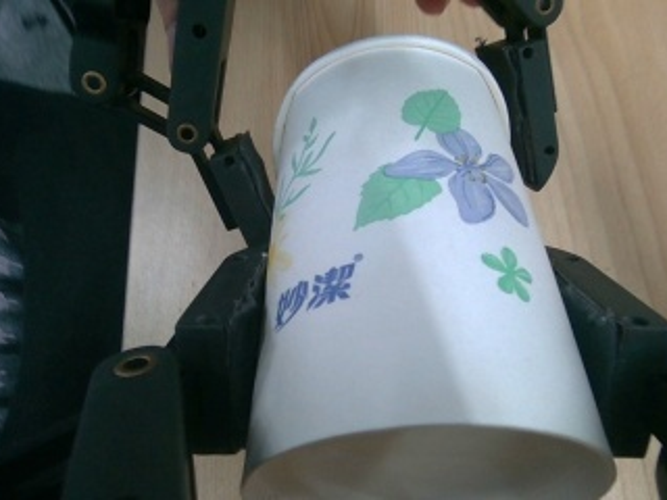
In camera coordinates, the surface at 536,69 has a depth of 5 inches.
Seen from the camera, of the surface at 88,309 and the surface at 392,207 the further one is the surface at 88,309.
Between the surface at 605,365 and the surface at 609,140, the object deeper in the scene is the surface at 609,140.
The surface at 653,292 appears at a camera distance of 7 inches.
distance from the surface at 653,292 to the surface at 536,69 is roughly 5 inches
